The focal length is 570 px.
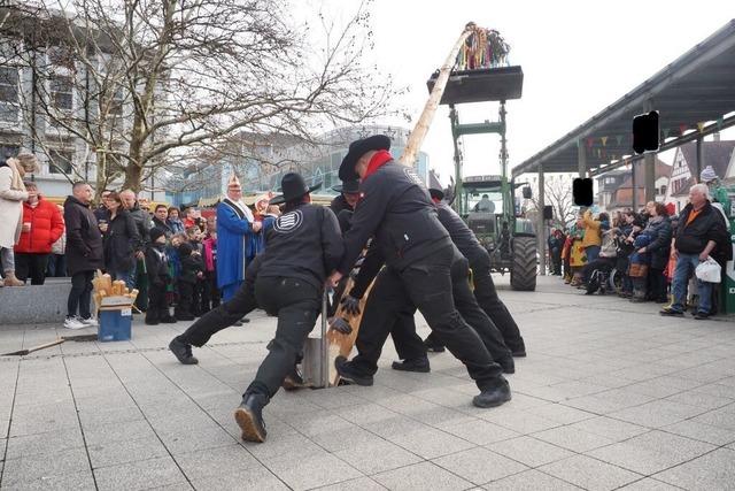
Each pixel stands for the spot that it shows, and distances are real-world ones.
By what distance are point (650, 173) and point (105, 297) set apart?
13.3m

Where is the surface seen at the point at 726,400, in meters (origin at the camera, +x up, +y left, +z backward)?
(-1.09, -2.51, -3.97)

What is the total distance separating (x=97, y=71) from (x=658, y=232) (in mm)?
12287

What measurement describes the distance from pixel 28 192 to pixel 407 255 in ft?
21.6

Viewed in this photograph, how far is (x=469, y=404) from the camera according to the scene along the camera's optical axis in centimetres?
394

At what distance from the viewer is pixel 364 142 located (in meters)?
4.14

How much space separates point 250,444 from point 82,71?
14.6m

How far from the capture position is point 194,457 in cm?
294

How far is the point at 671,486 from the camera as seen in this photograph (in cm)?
255

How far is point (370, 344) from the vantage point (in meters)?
4.40

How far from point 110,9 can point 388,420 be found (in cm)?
1208

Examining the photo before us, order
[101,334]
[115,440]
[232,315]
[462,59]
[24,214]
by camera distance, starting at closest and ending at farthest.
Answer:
[115,440] < [232,315] < [101,334] < [24,214] < [462,59]

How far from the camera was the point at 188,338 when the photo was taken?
4.82m

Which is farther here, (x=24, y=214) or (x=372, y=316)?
(x=24, y=214)

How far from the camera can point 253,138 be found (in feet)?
45.1

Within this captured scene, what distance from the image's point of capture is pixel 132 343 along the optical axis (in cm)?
641

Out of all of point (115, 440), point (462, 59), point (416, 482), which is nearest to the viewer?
point (416, 482)

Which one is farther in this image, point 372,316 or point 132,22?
point 132,22

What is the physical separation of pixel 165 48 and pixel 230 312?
969cm

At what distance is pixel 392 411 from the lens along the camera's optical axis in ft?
12.5

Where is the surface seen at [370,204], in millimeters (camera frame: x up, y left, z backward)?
(279, -19, -3826)

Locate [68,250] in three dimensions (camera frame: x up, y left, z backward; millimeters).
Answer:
(-59, 3845, -7297)

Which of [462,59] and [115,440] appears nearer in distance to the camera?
[115,440]
